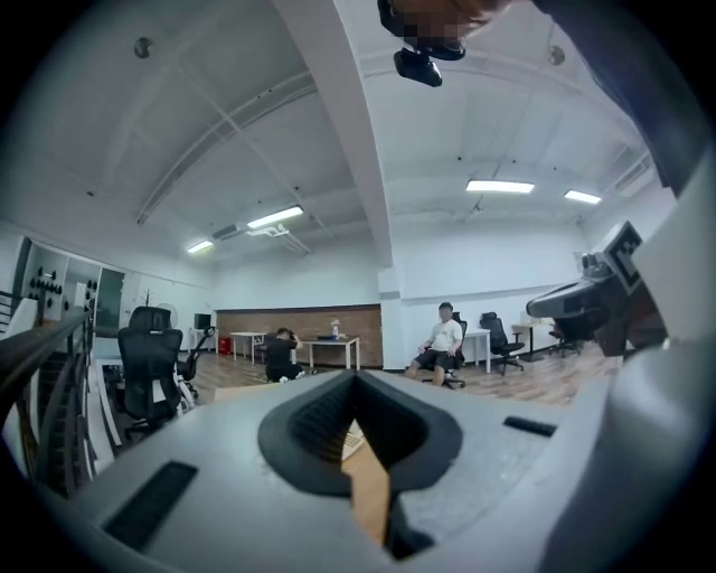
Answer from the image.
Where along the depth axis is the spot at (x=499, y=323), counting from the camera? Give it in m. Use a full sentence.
The camera depth at the spot at (x=499, y=323) is 2.75 m.
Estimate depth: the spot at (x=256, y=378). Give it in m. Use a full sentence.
The range from the camera to the spot at (x=256, y=378) is 2.58 m.
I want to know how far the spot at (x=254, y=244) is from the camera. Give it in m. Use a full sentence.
In this image, the depth of the spot at (x=254, y=244) is roughly 4.04 m.
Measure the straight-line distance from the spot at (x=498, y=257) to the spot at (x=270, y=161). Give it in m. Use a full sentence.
The segment joining the spot at (x=498, y=257) and the spot at (x=270, y=161) has a length of 4.53 m.
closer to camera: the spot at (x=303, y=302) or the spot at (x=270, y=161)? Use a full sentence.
Measured from the camera, the closer of the spot at (x=303, y=302) and the spot at (x=270, y=161) is the spot at (x=270, y=161).
